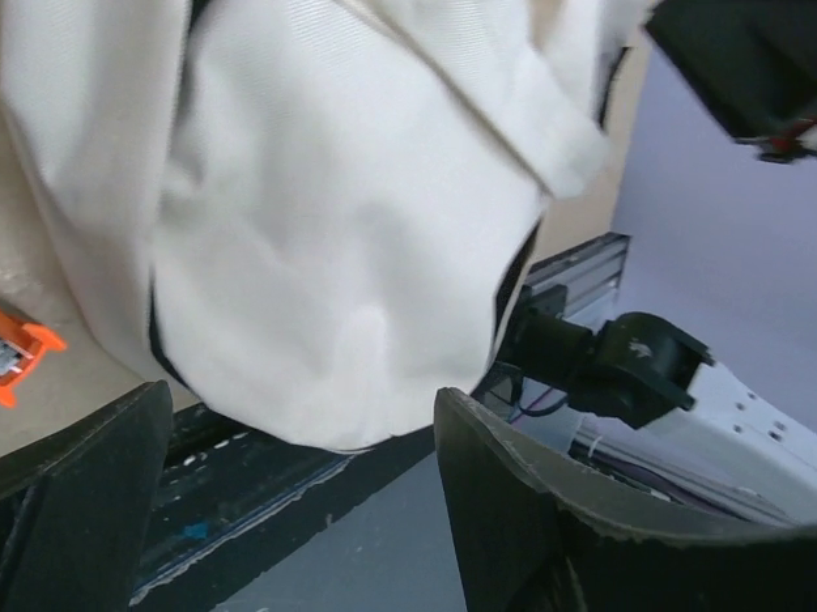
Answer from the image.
Q1. How deep is the bag at (297, 161) relative to the fingertips, in the gripper's pointing direction? (in cm) Leave out the unit.
A1. 8.5

Q2. Estimate how far the bag at (297, 161) sits to the left or right of the gripper tips. (in cm) Leave out the unit. Count left as positive.
A2. 0.4

